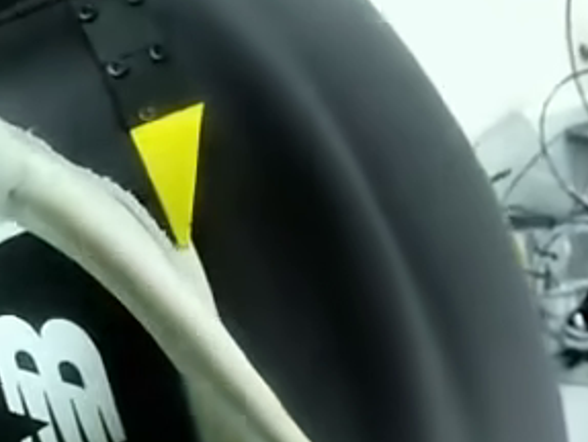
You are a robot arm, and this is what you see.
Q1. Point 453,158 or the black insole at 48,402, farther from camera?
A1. point 453,158

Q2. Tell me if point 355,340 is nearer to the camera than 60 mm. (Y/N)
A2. N

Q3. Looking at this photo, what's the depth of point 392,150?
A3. approx. 166 mm

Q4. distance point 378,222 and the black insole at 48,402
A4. approx. 121 mm

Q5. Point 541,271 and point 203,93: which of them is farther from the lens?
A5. point 541,271

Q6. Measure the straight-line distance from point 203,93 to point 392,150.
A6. approx. 74 mm

